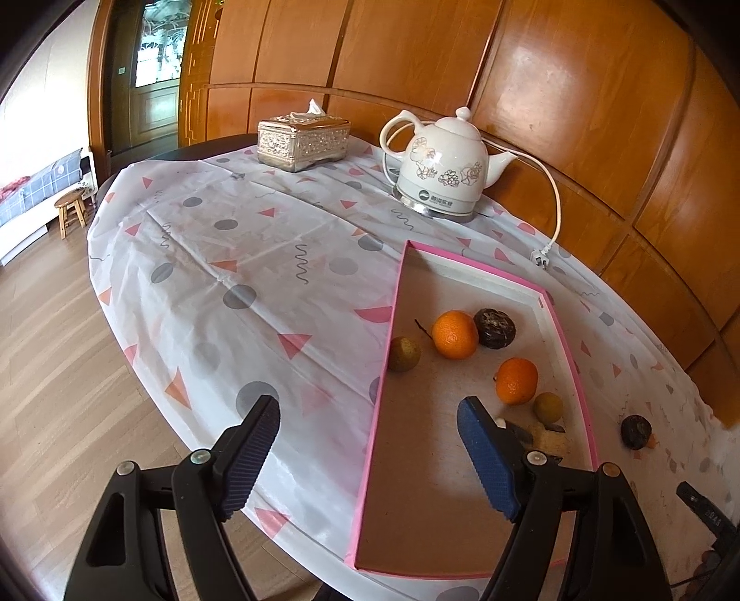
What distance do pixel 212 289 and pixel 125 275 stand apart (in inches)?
5.13

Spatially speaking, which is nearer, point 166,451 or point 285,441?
point 285,441

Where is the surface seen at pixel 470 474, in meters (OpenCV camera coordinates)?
(0.070, 0.104, 0.166)

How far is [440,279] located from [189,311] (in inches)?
10.13

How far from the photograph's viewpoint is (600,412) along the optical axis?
9.14 inches

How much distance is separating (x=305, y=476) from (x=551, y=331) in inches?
11.09

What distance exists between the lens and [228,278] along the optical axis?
0.24 meters

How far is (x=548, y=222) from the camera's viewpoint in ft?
1.50

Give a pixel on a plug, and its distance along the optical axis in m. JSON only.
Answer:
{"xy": [541, 258], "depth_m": 0.398}

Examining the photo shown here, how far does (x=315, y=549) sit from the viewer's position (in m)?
0.14

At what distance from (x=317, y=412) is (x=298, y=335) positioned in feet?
0.22

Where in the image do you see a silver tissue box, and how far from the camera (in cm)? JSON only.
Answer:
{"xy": [303, 140], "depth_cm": 43.6}

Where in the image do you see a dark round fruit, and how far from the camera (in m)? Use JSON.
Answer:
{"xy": [495, 328], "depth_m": 0.240}

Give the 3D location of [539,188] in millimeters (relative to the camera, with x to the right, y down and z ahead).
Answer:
(332, -257, 431)

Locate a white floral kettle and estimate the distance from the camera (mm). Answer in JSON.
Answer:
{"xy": [443, 170], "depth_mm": 380}

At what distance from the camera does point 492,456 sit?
7.6 cm

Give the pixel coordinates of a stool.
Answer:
[69, 198]

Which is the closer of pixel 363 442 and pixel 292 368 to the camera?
pixel 363 442

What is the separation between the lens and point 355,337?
0.23 metres

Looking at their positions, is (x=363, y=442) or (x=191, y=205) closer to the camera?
(x=363, y=442)

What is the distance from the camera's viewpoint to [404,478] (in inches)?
6.21

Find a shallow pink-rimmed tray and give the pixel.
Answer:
[386, 370]

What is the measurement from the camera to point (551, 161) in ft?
1.27
